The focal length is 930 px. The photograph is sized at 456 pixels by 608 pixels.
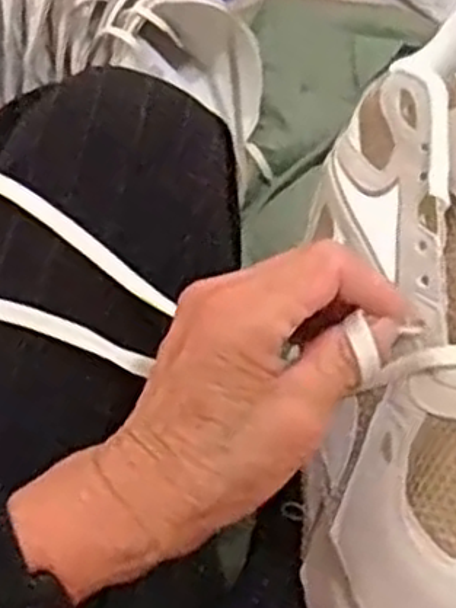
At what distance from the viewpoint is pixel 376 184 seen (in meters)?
0.378

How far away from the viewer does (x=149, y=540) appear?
0.308m

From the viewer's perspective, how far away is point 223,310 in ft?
1.011

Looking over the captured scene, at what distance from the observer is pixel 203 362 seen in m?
0.307

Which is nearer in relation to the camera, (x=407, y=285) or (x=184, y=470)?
(x=184, y=470)

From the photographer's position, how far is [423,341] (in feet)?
1.161

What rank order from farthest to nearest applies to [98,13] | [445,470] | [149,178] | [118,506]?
[98,13], [149,178], [445,470], [118,506]

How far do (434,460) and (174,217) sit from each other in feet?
0.592

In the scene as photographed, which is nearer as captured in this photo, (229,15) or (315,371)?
(315,371)

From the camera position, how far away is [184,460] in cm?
30.6

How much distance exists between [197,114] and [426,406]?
7.41 inches

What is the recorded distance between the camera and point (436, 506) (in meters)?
0.336

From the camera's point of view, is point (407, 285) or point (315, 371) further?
point (407, 285)

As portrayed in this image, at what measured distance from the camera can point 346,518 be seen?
36.2 centimetres

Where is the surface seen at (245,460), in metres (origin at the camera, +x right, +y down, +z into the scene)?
(0.006, 0.051, 0.308)

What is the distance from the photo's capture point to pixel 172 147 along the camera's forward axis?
1.472 feet

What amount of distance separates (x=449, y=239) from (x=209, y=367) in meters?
0.113

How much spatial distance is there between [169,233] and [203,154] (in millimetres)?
43

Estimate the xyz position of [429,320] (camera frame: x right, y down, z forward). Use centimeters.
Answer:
(7.6, 0.6, 35.3)

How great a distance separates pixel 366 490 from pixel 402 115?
0.484 ft

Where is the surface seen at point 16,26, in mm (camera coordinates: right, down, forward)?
(-205, -269, 891)

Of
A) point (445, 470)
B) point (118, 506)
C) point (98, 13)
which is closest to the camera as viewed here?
point (118, 506)
